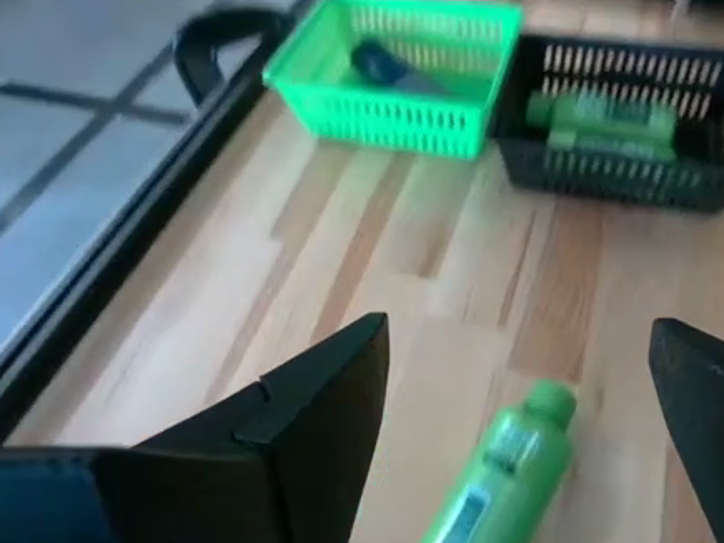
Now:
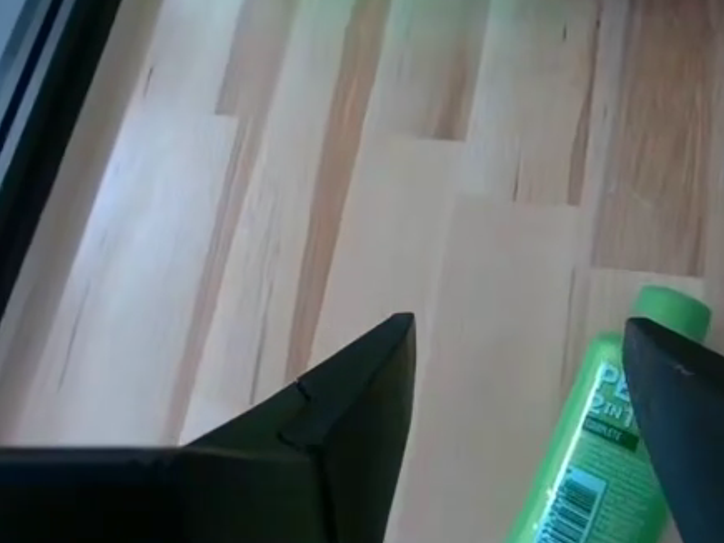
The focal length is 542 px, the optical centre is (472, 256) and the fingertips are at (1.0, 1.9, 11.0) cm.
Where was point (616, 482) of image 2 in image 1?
[497, 499]
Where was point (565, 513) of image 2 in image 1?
[460, 522]
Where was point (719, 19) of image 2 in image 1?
[608, 230]
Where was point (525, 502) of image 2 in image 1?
[432, 524]
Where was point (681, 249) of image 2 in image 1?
[568, 363]
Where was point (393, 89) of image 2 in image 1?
[393, 242]
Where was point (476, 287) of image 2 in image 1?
[427, 375]
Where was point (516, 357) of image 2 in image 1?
[447, 424]
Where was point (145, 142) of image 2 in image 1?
[212, 250]
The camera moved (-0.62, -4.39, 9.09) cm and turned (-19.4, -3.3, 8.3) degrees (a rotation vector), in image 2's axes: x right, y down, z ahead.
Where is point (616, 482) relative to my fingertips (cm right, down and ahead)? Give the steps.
Same point in image 1: (497, 499)
Lens distortion: small
With the camera's turn undone = (497, 499) rotated by (19.4, 3.3, -8.3) degrees = (545, 295)
Shift in y = 295 − 482 = -187 px
Pixels from centre = 295 − 256 = 39 px
Depth = (focal length × move down − pixels from centre × move ahead) / shift = (542 × (-4.39) − 39 × 9.09) / (-187) = (-2379.38 − 354.51) / (-187) = -2733.89 / (-187) = 14.6 cm
Right of the camera = (x − centre x) × depth / focal length = (616 − 472) × 14.6 / 542 = 3.9 cm
Down from the camera = (y − centre y) × depth / focal length = (482 − 256) × 14.6 / 542 = 6.1 cm
Offset = (right, down, depth) − fingertips = (3.9, 6.1, 14.6) − (1.0, 1.9, 11.0) = (2.9, 4.2, 3.6) cm
Is that point where the fingertips would close? no
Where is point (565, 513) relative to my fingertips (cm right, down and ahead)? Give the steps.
Same point in image 1: (460, 522)
Lens distortion: small
With the camera's turn undone = (460, 522) rotated by (19.4, 3.3, -8.3) degrees = (513, 318)
Shift in y = 318 − 513 = -195 px
Pixels from centre = 318 − 256 = 62 px
Depth = (focal length × move down − pixels from centre × move ahead) / shift = (542 × (-4.39) − 62 × 9.09) / (-195) = (-2379.38 − 563.58) / (-195) = -2942.96 / (-195) = 15.1 cm
Right of the camera = (x − centre x) × depth / focal length = (565 − 472) × 15.1 / 542 = 2.6 cm
Down from the camera = (y − centre y) × depth / focal length = (513 − 256) × 15.1 / 542 = 7.2 cm
Offset = (right, down, depth) − fingertips = (2.6, 7.2, 15.1) − (1.0, 1.9, 11.0) = (1.6, 5.3, 4.1) cm
Is that point where the fingertips would close? no
